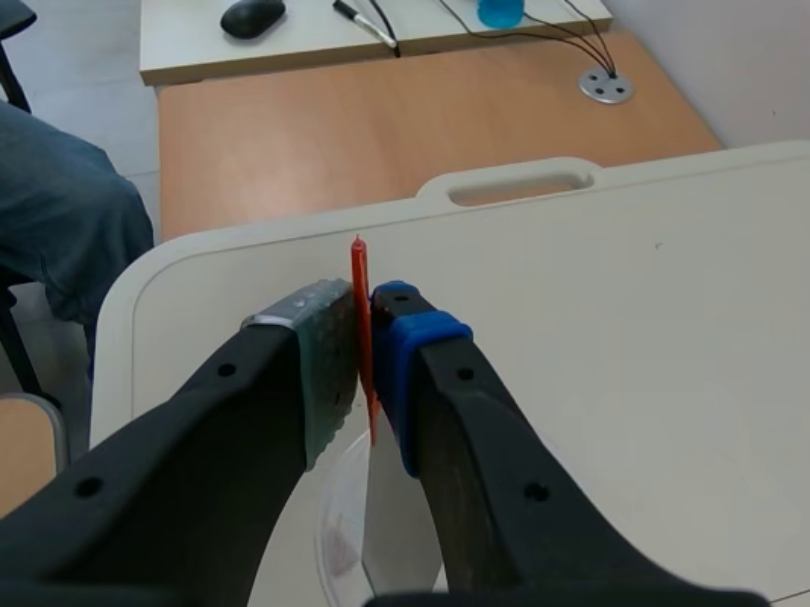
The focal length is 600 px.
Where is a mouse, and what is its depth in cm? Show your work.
Location: (255, 14)
Opposite edges: (239, 0), (266, 30)
Apparent span = sqrt((266 - 239)**2 + (30 - 0)**2) = 40 px
Actual span ~ 5.5 cm
Distance from the camera = focal length * actual span / apparent span = 600 * 5.5 / 40 = 82.5 cm
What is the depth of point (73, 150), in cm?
96.0
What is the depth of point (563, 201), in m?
0.40
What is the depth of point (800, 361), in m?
0.34
